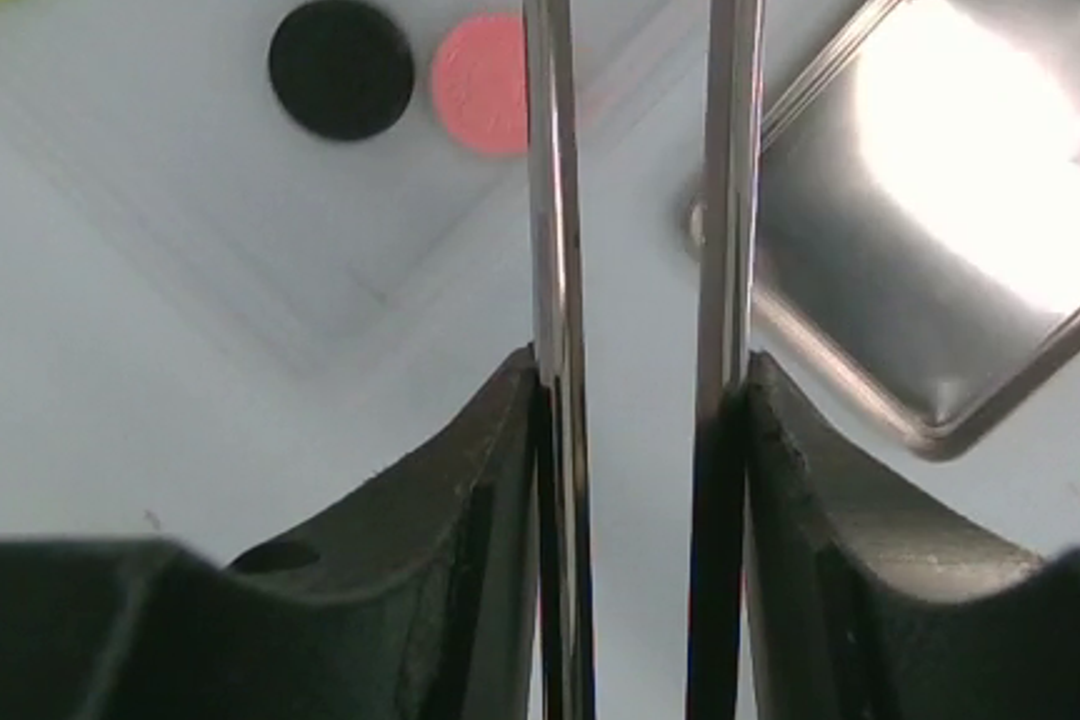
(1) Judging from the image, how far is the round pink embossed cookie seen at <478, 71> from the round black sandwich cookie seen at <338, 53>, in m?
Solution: ~0.045m
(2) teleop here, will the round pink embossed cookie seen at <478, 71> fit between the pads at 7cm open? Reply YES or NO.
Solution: YES
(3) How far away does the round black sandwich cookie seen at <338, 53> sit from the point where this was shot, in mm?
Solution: ~308mm
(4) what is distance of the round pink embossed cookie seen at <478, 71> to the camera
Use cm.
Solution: ~30.9cm
